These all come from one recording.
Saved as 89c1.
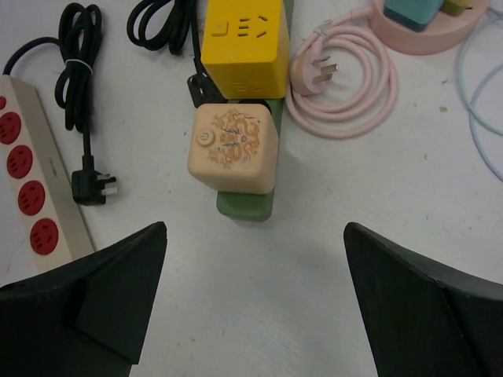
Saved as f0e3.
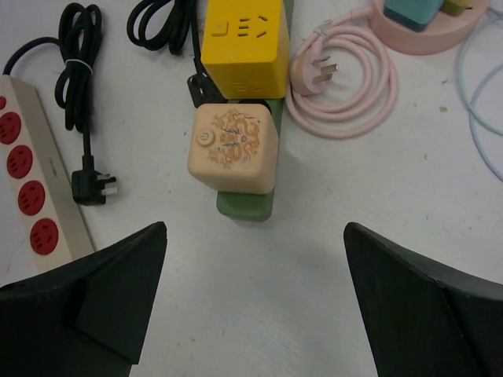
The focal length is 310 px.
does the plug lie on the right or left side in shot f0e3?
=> left
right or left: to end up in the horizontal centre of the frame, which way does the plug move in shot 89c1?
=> right
